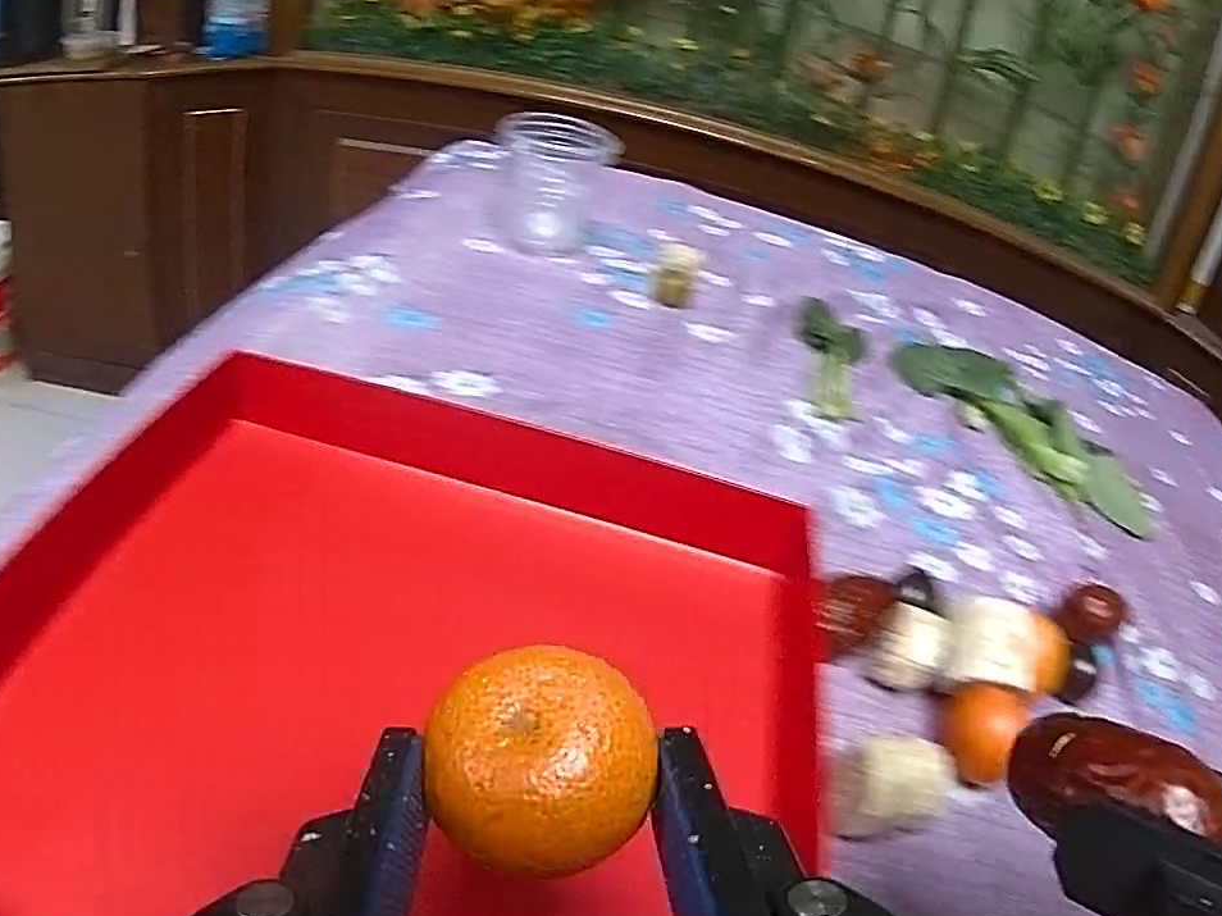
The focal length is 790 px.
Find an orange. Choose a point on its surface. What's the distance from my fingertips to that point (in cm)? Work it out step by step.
Where the fingertips would meet: at (540, 750), depth ≈ 13.1 cm
Orange: at (541, 748), depth ≈ 10.5 cm
Ahead = object depth - fingertip depth = 10.5 - 13.1 = -2.6 cm
Right of the fingertips ≈ 0.0 cm
Down from the fingertips ≈ -0.7 cm
Distance = √(ahead² + right² + down²) = √((-2.6)² + 0.0² + (-0.7)²) = 2.7 cm
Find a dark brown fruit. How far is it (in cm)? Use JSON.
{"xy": [1067, 760], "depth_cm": 11.4}
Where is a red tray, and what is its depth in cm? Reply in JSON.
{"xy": [185, 668], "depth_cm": 21.5}
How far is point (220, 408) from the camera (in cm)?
29.5
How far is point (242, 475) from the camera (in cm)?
28.3
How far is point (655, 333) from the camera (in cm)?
43.9
